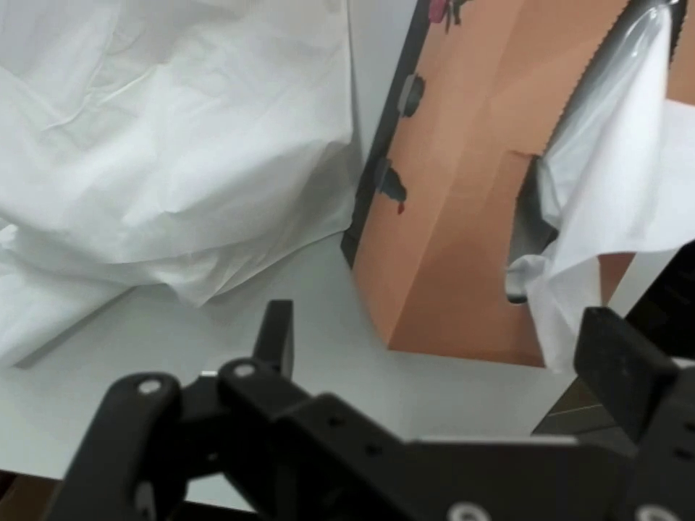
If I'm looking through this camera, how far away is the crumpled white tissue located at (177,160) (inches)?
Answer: ~11.5 in
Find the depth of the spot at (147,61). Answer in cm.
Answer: ~28.5 cm
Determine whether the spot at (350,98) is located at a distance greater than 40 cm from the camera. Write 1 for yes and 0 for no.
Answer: 0
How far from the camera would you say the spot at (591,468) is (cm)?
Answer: ~9.0 cm
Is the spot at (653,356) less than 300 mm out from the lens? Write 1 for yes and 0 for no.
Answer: 1
